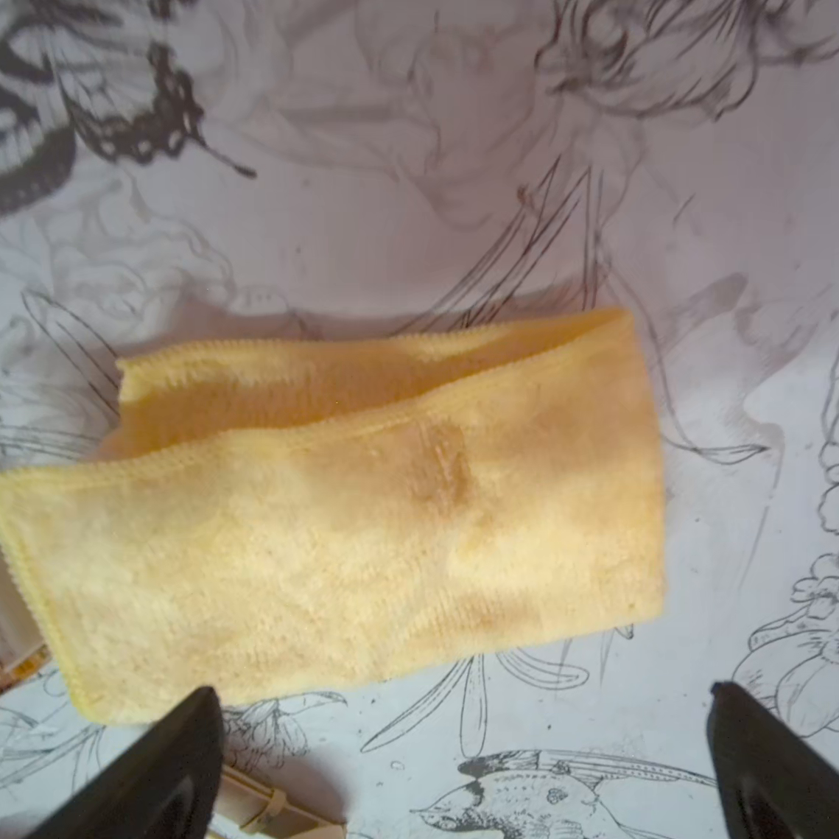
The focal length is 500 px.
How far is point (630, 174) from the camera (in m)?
0.124
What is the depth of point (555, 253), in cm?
12.9
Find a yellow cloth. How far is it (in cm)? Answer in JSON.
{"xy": [367, 510], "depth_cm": 11.8}
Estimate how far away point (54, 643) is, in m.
0.123
